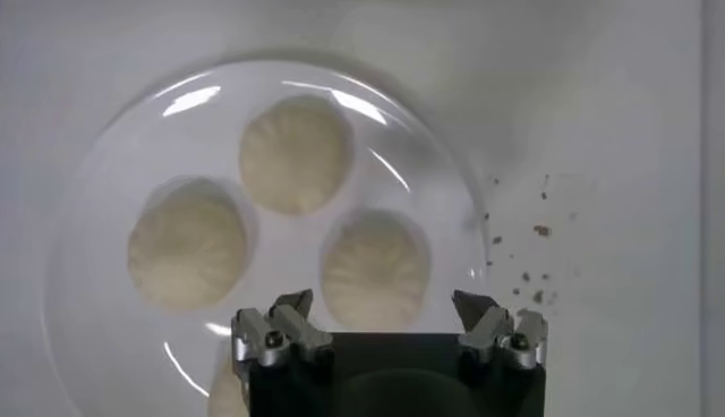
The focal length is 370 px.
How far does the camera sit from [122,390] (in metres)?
0.270

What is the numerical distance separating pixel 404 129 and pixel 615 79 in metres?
0.191

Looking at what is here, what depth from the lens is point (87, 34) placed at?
0.912 feet

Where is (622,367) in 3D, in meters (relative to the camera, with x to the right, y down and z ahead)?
(0.211, 0.130, 0.303)

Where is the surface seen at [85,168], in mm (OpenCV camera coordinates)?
(-198, -29, 259)

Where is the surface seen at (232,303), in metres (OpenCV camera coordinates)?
(-0.101, 0.070, 0.278)

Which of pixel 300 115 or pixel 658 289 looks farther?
pixel 658 289

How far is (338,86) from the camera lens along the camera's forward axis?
263mm

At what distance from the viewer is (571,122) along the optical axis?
305 mm

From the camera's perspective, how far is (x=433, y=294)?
0.286 meters

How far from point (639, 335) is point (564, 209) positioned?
4.83 inches

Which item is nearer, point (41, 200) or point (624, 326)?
point (41, 200)

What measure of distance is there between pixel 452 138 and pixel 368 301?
145 mm

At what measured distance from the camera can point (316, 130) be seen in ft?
0.913

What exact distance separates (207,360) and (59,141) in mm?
198

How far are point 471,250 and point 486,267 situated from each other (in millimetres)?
28

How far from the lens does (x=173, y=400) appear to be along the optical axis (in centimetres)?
27.3

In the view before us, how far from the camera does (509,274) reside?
298 millimetres

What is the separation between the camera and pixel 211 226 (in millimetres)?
276

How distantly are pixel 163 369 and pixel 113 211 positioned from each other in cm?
12.2
